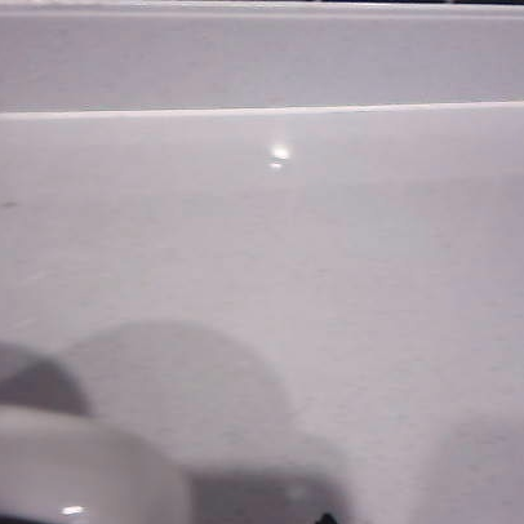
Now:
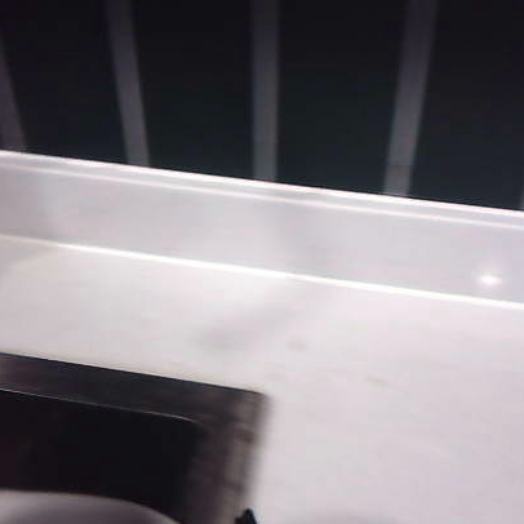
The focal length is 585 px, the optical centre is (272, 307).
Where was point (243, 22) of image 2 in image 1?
out of view
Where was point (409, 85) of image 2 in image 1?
out of view
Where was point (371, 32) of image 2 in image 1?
out of view
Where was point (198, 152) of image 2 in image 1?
out of view
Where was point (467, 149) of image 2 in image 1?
out of view
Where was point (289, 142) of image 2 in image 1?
out of view
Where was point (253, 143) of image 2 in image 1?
out of view
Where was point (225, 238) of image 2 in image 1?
out of view
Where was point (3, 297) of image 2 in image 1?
out of view
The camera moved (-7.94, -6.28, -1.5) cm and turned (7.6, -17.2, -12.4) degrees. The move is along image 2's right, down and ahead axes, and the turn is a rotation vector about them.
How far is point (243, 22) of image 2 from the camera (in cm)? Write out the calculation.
In image 1: out of view, so can't triangulate
Depth ≈ 30.3 cm
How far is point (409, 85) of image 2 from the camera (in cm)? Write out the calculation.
In image 1: out of view, so can't triangulate
Depth ≈ 30.7 cm
